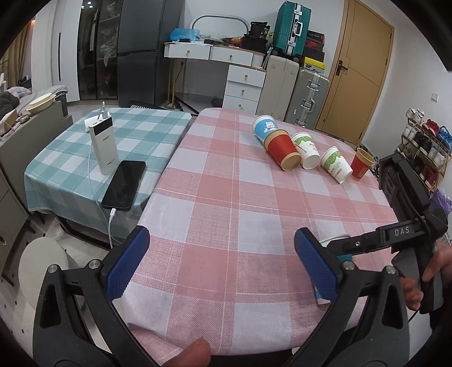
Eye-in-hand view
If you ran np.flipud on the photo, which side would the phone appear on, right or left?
Left
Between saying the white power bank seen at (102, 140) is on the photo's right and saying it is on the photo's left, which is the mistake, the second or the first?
The first
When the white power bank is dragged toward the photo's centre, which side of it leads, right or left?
Right
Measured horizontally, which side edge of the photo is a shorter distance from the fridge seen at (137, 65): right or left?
Left
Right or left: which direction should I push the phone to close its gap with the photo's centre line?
Right
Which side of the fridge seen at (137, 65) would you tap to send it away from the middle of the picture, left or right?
Right
